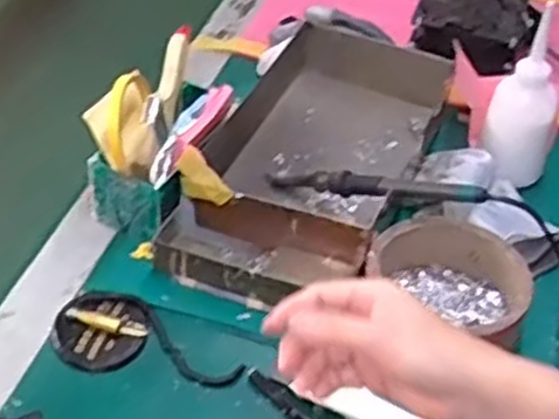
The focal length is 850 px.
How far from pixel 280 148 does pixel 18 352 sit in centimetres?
30.9

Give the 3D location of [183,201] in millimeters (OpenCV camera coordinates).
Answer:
(-79, -6, 698)

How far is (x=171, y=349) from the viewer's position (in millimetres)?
636

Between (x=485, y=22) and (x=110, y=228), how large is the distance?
48.1cm

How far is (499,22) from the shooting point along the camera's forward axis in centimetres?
93.0

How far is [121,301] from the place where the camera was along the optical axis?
2.128ft

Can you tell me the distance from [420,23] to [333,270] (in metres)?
0.387

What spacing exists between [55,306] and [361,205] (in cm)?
27.3

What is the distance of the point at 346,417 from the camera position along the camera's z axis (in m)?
0.583

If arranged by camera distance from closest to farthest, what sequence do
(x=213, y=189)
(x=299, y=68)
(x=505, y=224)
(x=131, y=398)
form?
(x=131, y=398), (x=213, y=189), (x=505, y=224), (x=299, y=68)

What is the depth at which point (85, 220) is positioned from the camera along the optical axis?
2.375ft

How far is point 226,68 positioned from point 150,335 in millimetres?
386

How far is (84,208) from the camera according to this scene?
736 millimetres

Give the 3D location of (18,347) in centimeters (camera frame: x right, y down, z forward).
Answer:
(-19.4, 10.2, 63.3)

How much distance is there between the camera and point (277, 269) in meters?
0.668

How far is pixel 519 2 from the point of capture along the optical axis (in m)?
0.969

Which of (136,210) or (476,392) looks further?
(136,210)

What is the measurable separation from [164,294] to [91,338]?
71 millimetres

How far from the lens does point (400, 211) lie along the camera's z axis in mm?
777

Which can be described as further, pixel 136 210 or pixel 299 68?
pixel 299 68

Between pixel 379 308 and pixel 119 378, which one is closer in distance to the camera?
pixel 379 308

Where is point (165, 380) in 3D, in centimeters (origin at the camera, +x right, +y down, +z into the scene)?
(-8.3, 12.5, 61.8)

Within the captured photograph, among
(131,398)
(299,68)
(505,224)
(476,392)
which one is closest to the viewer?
(476,392)
